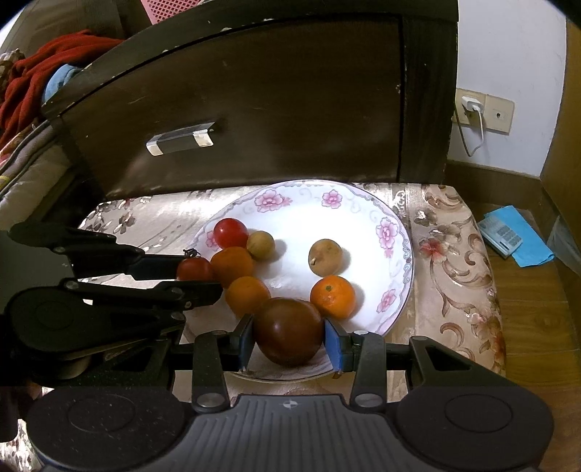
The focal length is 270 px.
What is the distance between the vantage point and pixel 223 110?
23.4cm

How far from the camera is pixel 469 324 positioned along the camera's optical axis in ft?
0.53

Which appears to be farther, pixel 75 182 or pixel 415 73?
pixel 75 182

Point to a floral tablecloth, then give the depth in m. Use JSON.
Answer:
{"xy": [450, 254], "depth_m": 0.199}

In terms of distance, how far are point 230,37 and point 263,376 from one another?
0.855 feet

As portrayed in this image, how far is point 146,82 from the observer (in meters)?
0.21

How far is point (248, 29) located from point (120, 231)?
30.2cm

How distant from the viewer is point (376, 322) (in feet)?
0.51

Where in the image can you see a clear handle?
[181,140]

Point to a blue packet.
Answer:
(532,245)

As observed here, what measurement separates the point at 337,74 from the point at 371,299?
18.2 cm

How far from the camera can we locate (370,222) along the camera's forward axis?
21.4cm

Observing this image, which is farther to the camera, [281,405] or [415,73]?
[415,73]

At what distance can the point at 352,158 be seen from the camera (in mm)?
247

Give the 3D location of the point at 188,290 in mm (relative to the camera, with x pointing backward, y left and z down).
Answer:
(-157, 64, 22)

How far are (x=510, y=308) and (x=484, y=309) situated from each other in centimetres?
41.1

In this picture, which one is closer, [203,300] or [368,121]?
[203,300]

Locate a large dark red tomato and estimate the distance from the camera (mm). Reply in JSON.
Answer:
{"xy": [289, 330], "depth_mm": 119}

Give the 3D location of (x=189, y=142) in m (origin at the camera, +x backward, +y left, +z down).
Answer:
(-0.251, 0.108, -0.118)

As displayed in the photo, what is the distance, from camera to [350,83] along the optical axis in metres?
0.19

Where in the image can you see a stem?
[191,253]

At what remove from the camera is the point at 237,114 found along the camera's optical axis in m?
0.23
